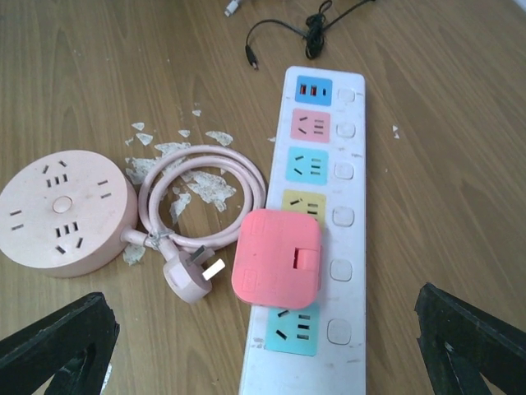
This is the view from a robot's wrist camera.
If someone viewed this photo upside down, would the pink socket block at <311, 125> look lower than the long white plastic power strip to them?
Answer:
Yes
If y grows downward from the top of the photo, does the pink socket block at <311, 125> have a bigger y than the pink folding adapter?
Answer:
No
